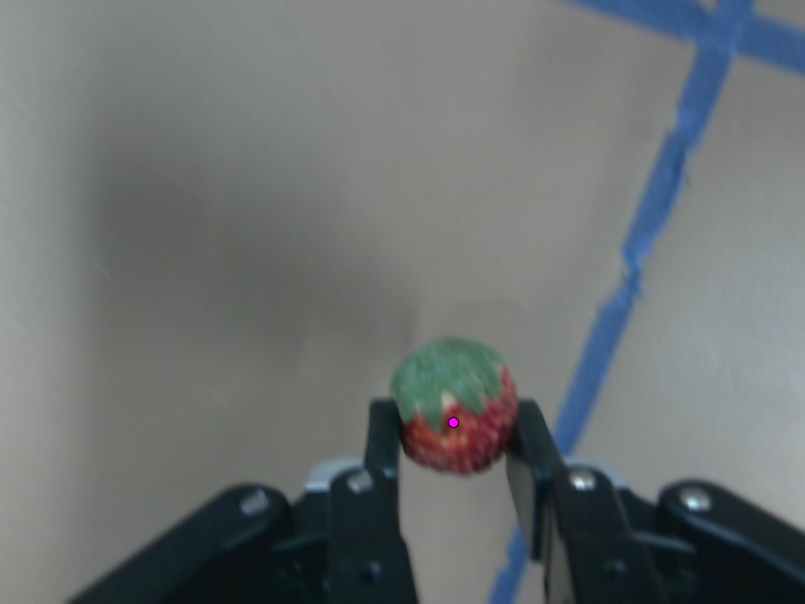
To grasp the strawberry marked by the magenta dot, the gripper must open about 2.9 cm.
